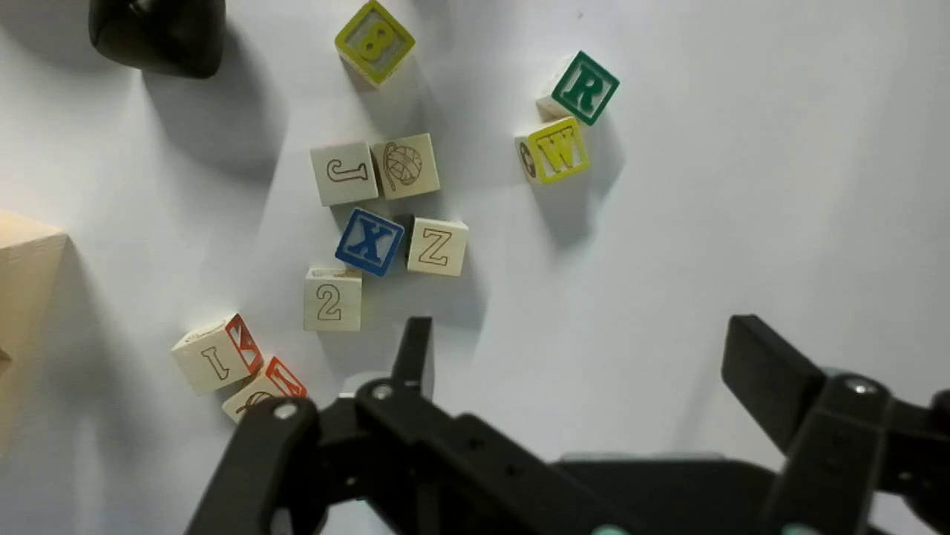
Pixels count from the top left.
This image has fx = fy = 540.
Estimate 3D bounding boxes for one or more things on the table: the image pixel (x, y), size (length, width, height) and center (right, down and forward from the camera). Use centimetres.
1. wooden letter block: [220, 354], [3.5, 3.3, 3.0], [-14.1, 4.5, 30.4] cm
2. wooden letter block: [333, 297], [3.0, 2.9, 3.0], [-7.9, 1.6, 30.9] cm
3. wooden letter block: [582, 88], [3.3, 3.2, 3.0], [5.5, -9.8, 30.8] cm
4. wooden letter block: [556, 151], [3.3, 3.0, 3.0], [4.2, -6.7, 31.3] cm

